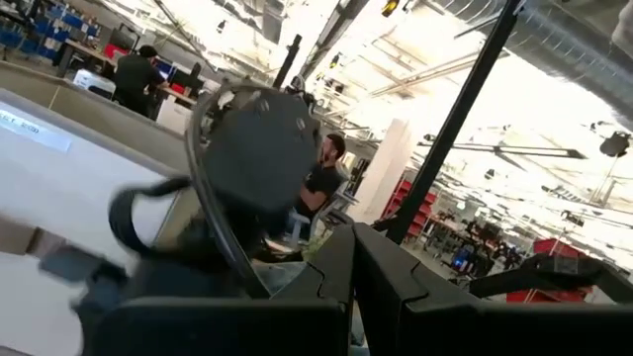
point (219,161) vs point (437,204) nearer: point (219,161)
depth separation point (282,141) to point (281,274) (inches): 11.5
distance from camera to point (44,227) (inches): 11.1
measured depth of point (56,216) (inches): 11.1
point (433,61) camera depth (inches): 154.7
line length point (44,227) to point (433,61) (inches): 168.7
